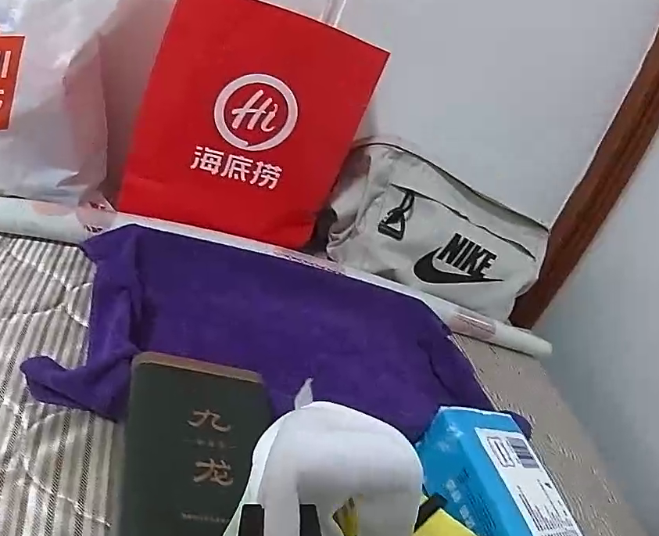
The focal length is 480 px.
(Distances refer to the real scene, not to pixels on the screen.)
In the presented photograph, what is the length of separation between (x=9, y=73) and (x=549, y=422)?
693 mm

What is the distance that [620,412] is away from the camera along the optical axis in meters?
0.657

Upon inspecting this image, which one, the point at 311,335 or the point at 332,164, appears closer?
the point at 311,335

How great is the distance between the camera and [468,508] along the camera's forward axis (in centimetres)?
28.7

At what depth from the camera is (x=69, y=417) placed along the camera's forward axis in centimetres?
25.2

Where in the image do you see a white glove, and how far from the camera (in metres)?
[346,470], 0.124 metres

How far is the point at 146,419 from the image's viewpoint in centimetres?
20.3

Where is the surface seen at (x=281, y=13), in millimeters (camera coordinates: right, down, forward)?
(-39, -262, 438)

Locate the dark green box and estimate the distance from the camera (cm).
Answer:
[189, 464], 19.0 cm

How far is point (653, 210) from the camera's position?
693 mm

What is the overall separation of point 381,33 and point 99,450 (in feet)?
1.894

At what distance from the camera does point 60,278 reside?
367mm

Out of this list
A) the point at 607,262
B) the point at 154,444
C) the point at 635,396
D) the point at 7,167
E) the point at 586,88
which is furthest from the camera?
the point at 607,262

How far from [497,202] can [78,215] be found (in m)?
0.513

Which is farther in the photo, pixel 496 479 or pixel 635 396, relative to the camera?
pixel 635 396

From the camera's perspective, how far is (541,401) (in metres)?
0.582

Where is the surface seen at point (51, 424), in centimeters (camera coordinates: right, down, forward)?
(-16.5, 8.6, 24.1)

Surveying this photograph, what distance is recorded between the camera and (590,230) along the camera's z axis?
795 mm

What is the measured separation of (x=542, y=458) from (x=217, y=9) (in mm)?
565
